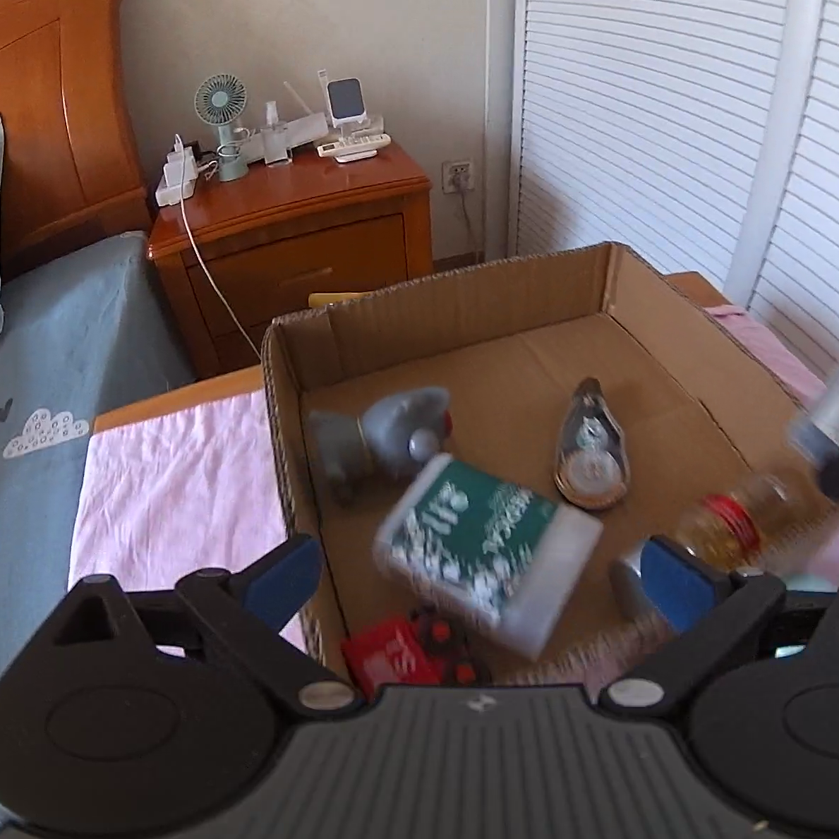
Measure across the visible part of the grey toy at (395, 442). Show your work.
Real size ~ 6.8 cm
Opposite edges: (317, 459), (451, 431)
Size in pixels = sqrt((451 - 317)**2 + (459 - 431)**2) = 137 px
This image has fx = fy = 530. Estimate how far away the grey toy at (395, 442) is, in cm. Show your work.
Depth = focal length * real size / size in pixels = 530 * 6.8 / 137 = 26.3 cm
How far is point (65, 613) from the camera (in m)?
0.066
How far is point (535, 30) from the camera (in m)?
0.906
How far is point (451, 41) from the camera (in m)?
0.972
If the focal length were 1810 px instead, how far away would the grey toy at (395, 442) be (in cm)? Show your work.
Depth = focal length * real size / size in pixels = 1810 * 6.8 / 137 = 89.8 cm
